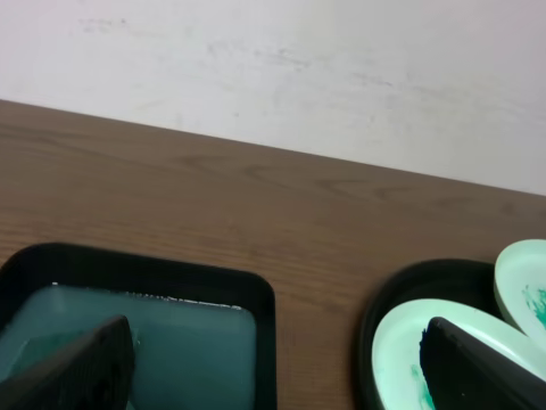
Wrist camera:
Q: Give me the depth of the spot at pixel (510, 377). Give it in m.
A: I'd estimate 0.063 m.
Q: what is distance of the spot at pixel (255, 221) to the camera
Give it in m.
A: The camera is 0.429 m from the spot at pixel (255, 221).
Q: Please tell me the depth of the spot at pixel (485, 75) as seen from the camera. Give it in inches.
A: The spot at pixel (485, 75) sits about 21.7 in away.
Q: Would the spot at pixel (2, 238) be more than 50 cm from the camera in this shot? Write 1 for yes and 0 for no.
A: 0
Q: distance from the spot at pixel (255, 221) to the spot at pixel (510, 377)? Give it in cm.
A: Approximately 37.1 cm.
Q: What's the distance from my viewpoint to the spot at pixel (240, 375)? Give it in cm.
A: Approximately 25.8 cm.
